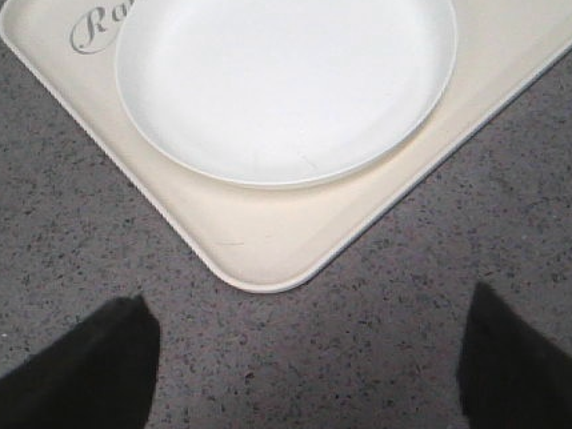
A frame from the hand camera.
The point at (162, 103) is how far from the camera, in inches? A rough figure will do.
Depth: 14 in.
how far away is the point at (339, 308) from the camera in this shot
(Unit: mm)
The point at (339, 308) sits about 298 mm away.
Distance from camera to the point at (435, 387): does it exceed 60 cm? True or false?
False
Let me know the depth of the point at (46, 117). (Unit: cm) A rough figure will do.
It's roughly 37 cm from the lens.
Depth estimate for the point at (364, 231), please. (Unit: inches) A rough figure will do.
About 12 in.
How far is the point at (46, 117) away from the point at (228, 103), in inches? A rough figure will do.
approx 4 in
